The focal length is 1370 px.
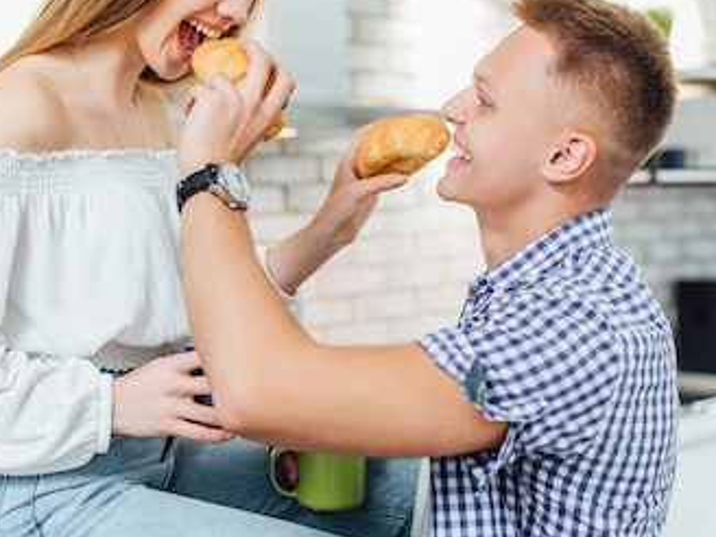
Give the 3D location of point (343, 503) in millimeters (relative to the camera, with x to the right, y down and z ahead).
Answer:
(-18, 288, 1694)

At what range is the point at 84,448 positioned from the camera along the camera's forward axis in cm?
146

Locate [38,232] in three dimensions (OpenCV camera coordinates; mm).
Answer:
(-353, -40, 1495)

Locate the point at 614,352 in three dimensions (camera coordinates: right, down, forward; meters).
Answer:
(0.25, 0.08, 1.38)

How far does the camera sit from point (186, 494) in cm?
170

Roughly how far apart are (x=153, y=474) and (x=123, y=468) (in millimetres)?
61

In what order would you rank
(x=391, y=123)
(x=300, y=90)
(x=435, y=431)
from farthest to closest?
(x=300, y=90) > (x=391, y=123) > (x=435, y=431)

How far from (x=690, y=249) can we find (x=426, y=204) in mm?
1372

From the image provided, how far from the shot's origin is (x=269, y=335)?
1.33 metres

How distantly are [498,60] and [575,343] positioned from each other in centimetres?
37

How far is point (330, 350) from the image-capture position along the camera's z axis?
4.43 feet

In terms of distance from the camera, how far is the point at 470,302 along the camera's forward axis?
5.30ft

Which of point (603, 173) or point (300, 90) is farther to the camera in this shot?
point (300, 90)

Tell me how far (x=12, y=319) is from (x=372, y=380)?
17.4 inches

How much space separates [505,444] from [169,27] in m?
0.63

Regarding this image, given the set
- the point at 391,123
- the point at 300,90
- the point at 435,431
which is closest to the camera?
the point at 435,431

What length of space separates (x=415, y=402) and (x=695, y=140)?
354 cm

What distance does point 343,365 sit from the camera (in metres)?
1.34

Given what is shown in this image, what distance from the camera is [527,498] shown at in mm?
1476

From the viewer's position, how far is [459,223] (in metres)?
4.17

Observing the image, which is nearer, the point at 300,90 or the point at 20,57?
the point at 20,57

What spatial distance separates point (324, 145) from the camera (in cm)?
378

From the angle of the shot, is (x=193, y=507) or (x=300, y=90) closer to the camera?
(x=193, y=507)
